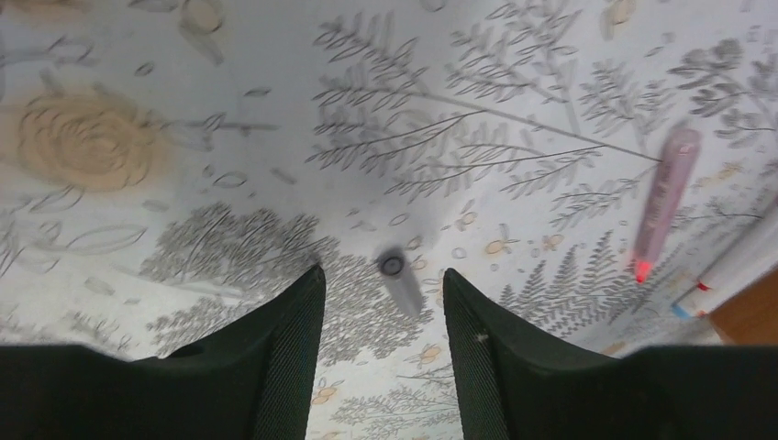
Query: What's the approach distance from the fingertips to the pink-and-white pen seen at column 682, row 147?
Result: Estimated 0.044 m.
Query: What lateral correction lines the TCP up with the pink-and-white pen seen at column 682, row 147?
Result: I'd say 0.120 m to the right.
